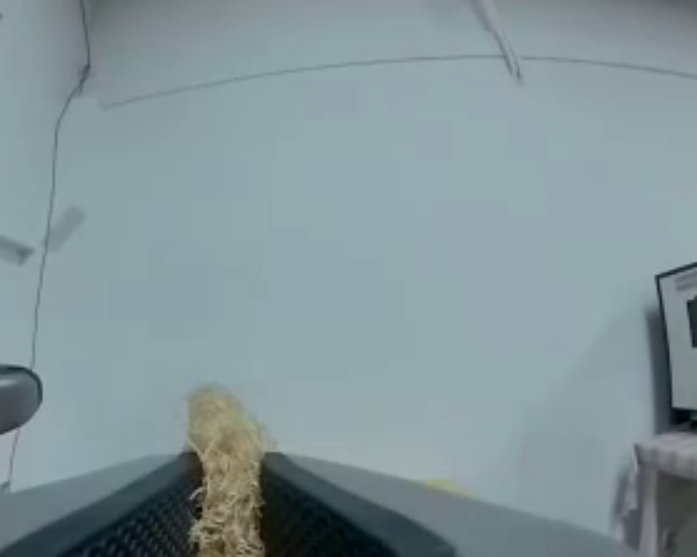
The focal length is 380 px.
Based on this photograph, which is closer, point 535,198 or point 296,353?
point 296,353

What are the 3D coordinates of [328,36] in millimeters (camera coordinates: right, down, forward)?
(-32, -915, 1308)

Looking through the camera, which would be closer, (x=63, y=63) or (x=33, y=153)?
(x=33, y=153)

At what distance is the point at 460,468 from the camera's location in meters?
1.064

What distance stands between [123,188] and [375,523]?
1.388 meters

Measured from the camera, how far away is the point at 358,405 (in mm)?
1079

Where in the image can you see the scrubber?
[231,503]

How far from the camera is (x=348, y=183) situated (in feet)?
3.931

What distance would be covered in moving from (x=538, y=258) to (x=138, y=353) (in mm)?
1284

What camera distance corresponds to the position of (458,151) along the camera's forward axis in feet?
4.072

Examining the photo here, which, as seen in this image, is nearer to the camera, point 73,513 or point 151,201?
point 73,513

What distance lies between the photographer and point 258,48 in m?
1.284

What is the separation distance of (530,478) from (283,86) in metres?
1.494

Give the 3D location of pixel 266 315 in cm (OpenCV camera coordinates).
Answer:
(-24.0, 11.3, 110.6)

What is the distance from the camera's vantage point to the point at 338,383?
108.5 centimetres

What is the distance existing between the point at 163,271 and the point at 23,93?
84.1 centimetres

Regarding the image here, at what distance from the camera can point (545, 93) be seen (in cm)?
130.9

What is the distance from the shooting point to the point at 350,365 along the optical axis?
109.8 cm
